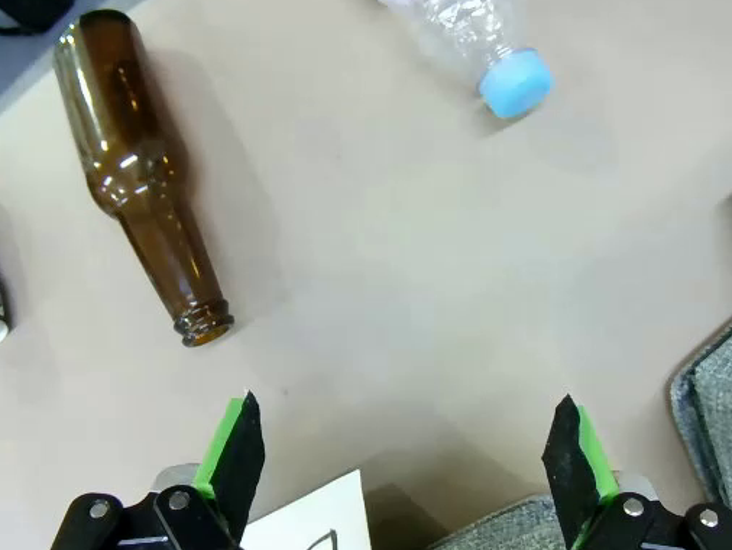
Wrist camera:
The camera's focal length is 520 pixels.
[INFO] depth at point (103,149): 22.1 centimetres
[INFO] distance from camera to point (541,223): 23.6 centimetres
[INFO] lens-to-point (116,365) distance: 26.1 centimetres
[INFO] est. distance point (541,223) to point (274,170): 13.3 centimetres
